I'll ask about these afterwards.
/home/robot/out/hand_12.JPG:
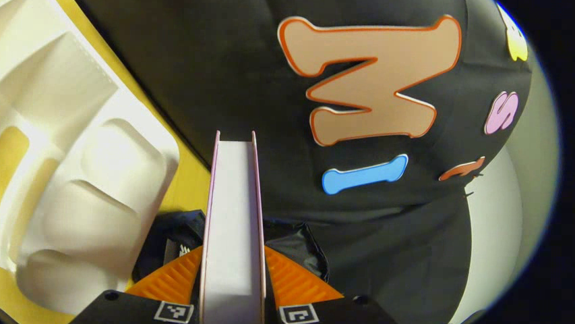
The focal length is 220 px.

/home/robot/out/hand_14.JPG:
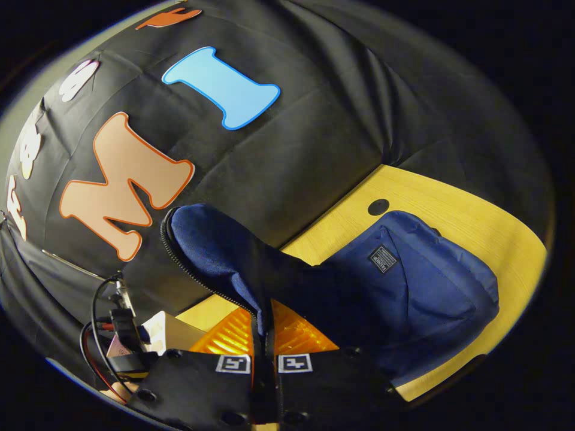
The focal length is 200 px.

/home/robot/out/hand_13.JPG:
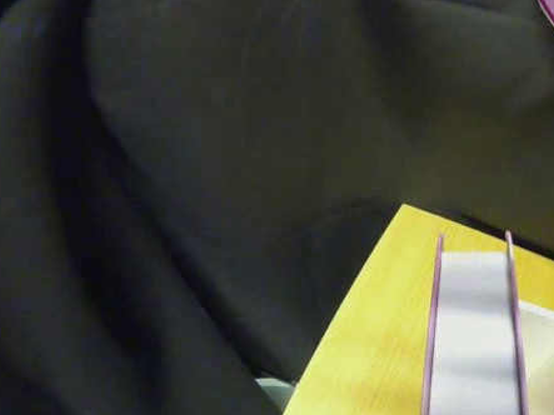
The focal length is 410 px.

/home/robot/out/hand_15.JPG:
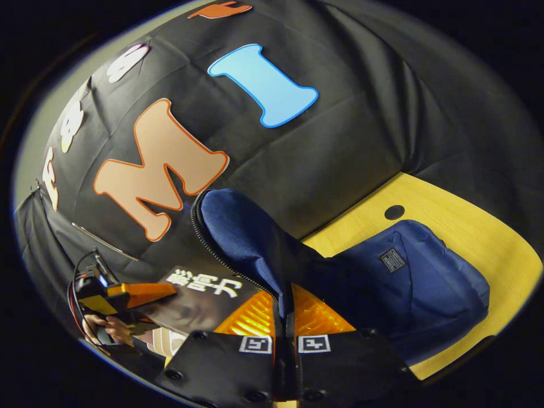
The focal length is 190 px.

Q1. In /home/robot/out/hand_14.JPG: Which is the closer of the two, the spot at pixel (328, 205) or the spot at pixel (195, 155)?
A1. The spot at pixel (195, 155).

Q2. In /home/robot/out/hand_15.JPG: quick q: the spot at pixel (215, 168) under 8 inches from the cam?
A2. No.

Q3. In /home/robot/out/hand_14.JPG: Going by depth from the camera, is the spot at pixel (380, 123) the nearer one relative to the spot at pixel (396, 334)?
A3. No.

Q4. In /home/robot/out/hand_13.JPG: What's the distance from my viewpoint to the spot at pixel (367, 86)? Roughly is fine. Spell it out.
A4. Eleven inches.

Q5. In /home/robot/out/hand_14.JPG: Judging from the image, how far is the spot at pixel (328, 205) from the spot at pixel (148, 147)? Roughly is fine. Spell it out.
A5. Nineteen inches.

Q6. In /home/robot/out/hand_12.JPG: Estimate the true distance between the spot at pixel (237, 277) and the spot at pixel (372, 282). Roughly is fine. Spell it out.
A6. Forty-six inches.

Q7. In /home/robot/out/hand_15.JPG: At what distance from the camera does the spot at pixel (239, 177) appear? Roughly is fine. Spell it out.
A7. Seventeen inches.

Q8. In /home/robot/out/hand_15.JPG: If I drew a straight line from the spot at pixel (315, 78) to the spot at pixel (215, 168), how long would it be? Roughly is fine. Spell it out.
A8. Fourteen inches.

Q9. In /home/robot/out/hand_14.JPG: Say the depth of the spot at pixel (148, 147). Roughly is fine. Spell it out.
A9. Thirteen inches.

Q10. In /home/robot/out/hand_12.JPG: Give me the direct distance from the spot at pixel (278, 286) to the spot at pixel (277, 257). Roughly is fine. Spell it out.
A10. One inch.

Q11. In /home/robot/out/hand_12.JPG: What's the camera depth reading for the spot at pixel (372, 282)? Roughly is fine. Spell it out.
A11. Thirty-six inches.

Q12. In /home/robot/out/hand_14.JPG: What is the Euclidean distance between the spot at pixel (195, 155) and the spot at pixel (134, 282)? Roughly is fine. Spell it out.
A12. Twenty inches.

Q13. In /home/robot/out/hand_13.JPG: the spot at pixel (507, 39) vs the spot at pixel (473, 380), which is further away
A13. The spot at pixel (507, 39).

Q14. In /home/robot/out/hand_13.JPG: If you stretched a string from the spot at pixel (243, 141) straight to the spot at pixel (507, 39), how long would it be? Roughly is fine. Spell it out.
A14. Nine inches.

